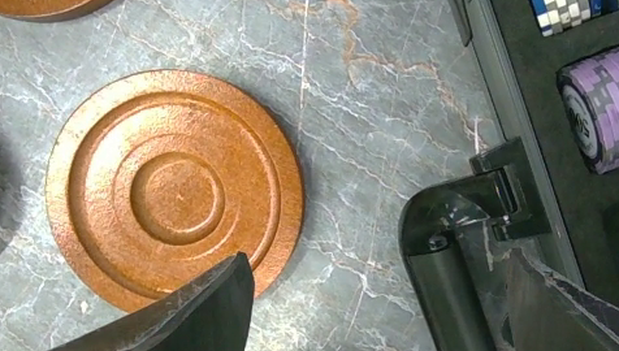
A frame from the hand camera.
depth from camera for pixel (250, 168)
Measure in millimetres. ~247 millimetres
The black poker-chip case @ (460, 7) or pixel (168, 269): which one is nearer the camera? the black poker-chip case @ (460, 7)
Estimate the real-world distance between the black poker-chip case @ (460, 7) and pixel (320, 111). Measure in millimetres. ~74 millimetres
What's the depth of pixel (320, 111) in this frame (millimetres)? ~251 millimetres
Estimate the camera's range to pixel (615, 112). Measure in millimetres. ~171 millimetres
